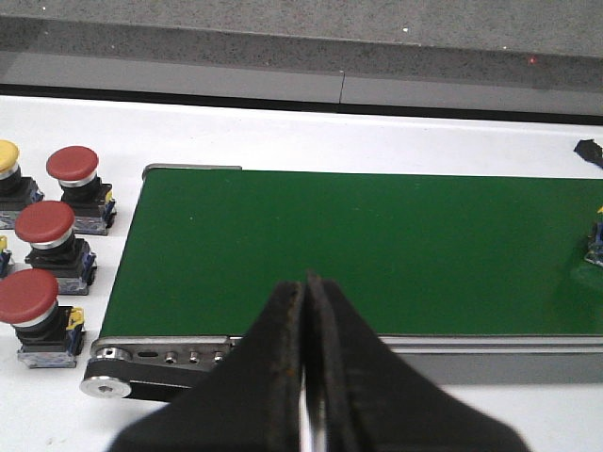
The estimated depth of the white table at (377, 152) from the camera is 51.9 centimetres.
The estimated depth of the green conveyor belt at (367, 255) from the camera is 32.9 centimetres.
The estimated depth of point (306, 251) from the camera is 32.7 centimetres.
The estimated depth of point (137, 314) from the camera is 28.2 centimetres.
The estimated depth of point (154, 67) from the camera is 52.0 centimetres.
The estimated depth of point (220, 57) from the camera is 50.9 centimetres.
